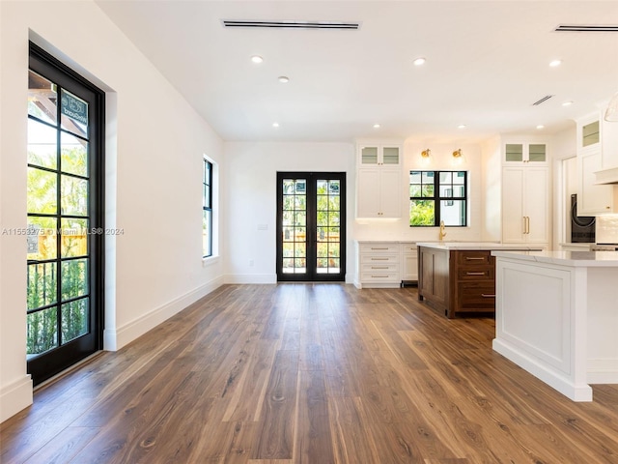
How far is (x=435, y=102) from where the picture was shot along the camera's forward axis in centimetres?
416

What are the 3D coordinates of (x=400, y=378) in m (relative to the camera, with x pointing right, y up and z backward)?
(0.62, -0.99, -2.12)

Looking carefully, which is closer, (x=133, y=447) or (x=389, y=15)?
(x=133, y=447)

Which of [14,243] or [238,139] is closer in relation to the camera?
[14,243]

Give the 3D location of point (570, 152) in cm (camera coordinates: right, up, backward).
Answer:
(435, 133, -522)

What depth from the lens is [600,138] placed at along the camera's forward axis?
14.1ft

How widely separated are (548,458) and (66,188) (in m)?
3.19

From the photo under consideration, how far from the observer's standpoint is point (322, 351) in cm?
260

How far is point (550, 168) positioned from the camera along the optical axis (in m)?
5.54

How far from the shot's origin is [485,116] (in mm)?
4668

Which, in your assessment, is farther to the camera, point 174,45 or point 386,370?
point 174,45

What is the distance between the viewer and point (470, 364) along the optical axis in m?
2.35

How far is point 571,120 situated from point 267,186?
506 cm

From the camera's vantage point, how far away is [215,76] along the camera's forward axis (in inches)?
136

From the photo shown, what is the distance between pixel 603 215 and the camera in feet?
15.1

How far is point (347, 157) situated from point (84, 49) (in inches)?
181

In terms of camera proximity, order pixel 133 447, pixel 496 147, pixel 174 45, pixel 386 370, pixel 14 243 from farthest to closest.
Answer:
pixel 496 147 → pixel 174 45 → pixel 386 370 → pixel 14 243 → pixel 133 447

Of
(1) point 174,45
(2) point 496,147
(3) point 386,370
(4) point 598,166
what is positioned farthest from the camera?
(2) point 496,147

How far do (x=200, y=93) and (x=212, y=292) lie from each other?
3.02 metres

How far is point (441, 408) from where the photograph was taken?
1752mm

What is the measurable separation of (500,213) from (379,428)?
16.9ft

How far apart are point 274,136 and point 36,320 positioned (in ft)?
15.0

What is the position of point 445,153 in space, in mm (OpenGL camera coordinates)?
(2689, 1549, -6164)
